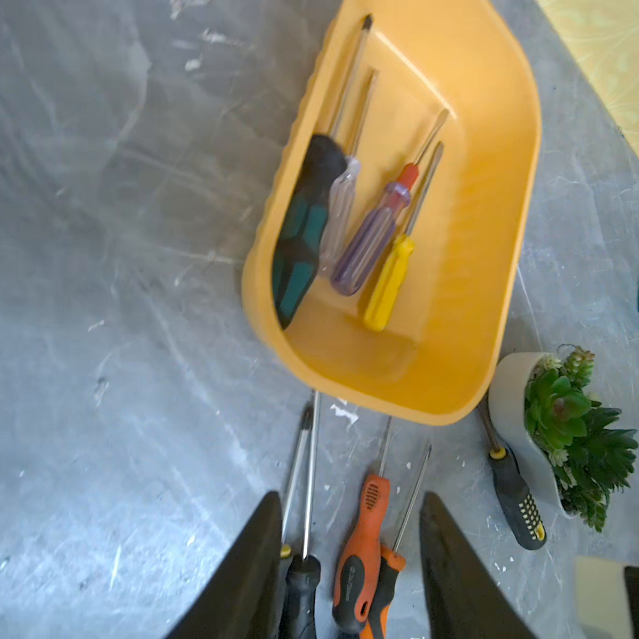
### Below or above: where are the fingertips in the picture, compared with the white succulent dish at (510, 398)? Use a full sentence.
The fingertips appear below the white succulent dish at (510, 398) in the picture.

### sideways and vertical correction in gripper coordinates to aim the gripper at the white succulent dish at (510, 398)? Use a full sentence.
Aligning the claw with the white succulent dish at (510, 398) in the end effector's frame takes 14.0 cm right and 11.1 cm down.

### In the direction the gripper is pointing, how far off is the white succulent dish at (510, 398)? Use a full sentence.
In the gripper's forward direction, the gap from the tips to the white succulent dish at (510, 398) measures 17.7 cm.

